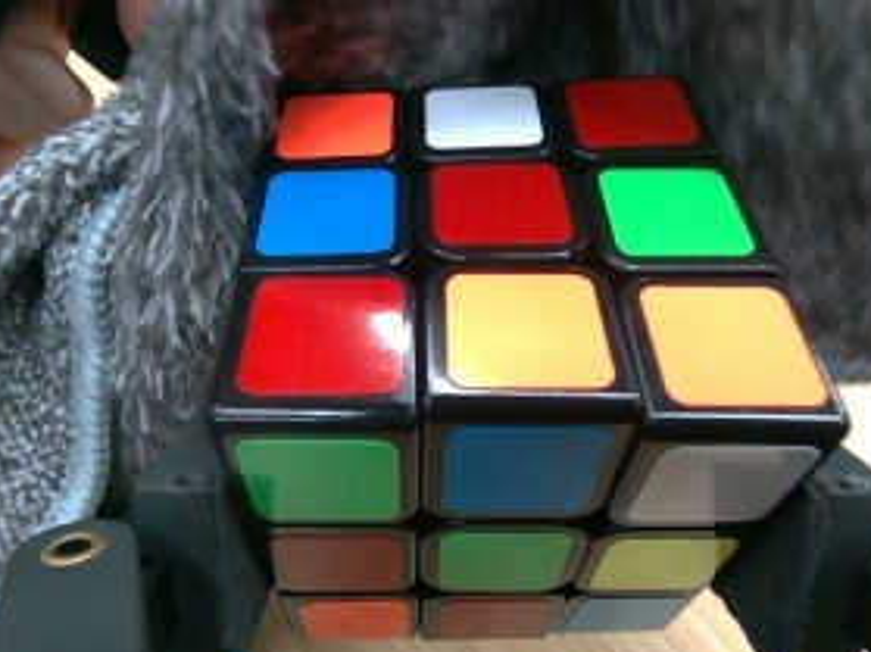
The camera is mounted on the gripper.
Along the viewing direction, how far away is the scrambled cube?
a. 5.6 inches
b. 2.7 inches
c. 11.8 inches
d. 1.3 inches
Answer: b
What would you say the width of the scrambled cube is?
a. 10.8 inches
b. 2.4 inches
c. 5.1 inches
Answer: b
